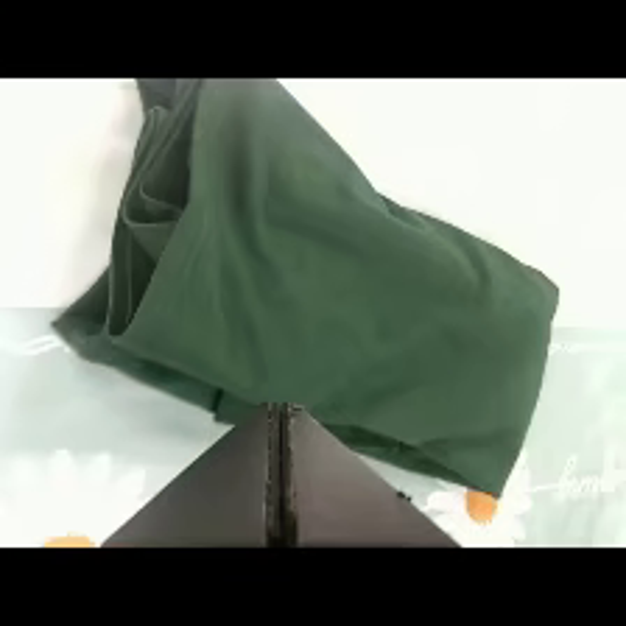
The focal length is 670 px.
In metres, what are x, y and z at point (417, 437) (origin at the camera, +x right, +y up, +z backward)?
(0.082, -0.074, -0.436)

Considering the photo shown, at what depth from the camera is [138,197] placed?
33.5 cm

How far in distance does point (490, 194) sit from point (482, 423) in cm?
17.4

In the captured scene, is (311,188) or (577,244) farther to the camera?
(577,244)

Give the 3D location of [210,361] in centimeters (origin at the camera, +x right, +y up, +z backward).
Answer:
(-4.1, -2.0, -34.5)

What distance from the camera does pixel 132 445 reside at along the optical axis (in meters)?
0.345

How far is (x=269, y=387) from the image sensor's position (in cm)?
37.2

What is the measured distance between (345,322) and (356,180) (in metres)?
0.084

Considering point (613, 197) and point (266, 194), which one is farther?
point (613, 197)

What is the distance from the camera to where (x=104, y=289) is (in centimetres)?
33.7

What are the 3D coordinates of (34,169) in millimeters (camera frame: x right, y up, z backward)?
(-123, 74, -321)

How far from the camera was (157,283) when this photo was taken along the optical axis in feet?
0.998

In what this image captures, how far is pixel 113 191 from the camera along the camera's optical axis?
1.125 ft

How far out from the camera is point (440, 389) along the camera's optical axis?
1.440 ft

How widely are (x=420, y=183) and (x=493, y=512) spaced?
9.78 inches

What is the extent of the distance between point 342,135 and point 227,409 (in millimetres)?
189

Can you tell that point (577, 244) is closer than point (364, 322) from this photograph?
No

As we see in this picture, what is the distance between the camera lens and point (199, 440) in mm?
366

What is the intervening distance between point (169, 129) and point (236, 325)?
0.106 meters

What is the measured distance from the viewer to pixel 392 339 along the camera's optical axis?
0.416 meters

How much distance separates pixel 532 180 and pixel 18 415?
419 millimetres
